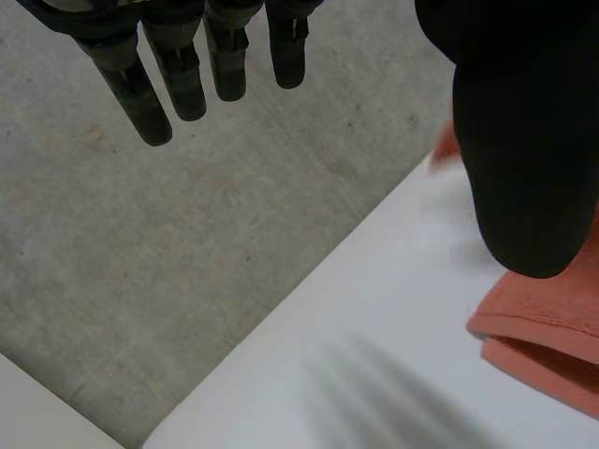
- Quick one: depth of pixel column 430, row 331? Give it in mm. Digits only.
= 342
- Given pixel column 324, row 146 and pixel column 60, row 194, return the one closer to the camera.
= pixel column 60, row 194
- For this image, is pixel column 326, row 116 less than 530 mm away from the camera? Answer yes or no.
= No.
- What's the 3D distance pixel column 324, row 146 to pixel column 326, row 116? Give it in mm. Digits only.
= 55
- Work out which of pixel column 338, row 181 and pixel column 239, row 391 is closer to the camera.
= pixel column 239, row 391
- How far from the camera would you say pixel column 50, row 46 is? Give it in mm. Digits only.
= 540
- What's the 3D distance pixel column 50, row 46 to pixel column 60, row 194? Give it in mm. Digits only.
= 219
